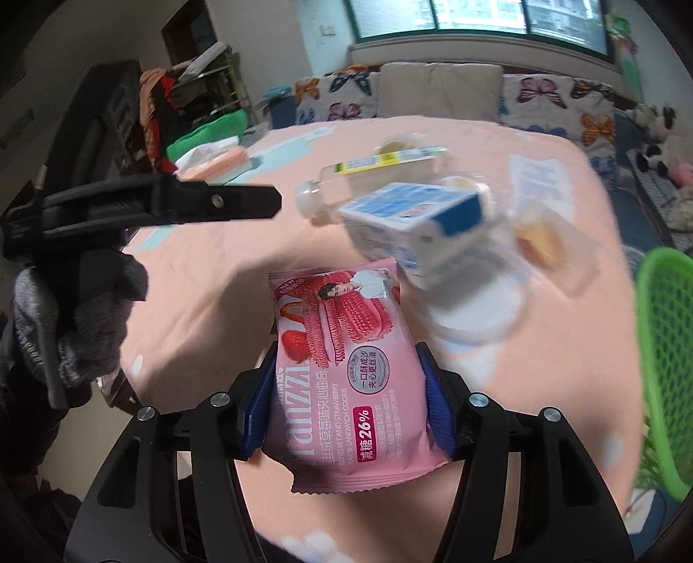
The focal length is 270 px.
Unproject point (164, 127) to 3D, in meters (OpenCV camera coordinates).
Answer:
(-1.191, -0.978, 1.210)

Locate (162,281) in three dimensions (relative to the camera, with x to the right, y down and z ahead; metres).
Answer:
(-0.246, 0.003, 0.291)

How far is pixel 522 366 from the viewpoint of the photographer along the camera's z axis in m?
0.137

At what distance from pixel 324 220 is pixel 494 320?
204mm

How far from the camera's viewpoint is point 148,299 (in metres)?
0.273

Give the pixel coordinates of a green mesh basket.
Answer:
(666, 368)

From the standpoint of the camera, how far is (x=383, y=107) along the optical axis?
3.555ft

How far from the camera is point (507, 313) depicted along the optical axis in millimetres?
166

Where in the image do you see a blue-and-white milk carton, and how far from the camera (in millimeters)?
(411, 225), 138 millimeters

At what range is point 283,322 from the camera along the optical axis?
0.117 meters

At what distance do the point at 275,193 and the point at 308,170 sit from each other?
1.013 ft

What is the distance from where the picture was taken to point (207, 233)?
34.6cm

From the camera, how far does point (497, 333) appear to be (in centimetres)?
15.8

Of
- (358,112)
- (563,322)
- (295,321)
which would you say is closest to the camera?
(295,321)

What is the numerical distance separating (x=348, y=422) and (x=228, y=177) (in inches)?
21.56

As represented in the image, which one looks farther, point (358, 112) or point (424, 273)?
point (358, 112)

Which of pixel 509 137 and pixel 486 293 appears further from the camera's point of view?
pixel 509 137

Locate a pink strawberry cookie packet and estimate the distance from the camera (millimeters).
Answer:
[342,372], 98 millimeters

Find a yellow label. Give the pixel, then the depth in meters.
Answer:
[390, 159], 0.244 meters

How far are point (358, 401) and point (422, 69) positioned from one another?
4.276 feet

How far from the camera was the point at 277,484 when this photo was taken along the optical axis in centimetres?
12.0
